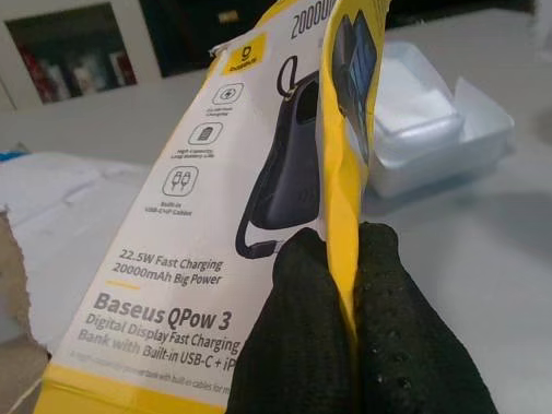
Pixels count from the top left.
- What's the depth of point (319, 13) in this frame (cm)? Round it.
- Estimated at 17 centimeters.
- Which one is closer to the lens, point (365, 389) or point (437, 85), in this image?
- It looks like point (365, 389) is nearer.
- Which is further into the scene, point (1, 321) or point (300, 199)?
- Point (1, 321) sits farther back.
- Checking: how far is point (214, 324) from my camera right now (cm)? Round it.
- Looks like 12 centimeters.
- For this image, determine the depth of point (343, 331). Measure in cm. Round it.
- It's roughly 7 centimeters from the lens.
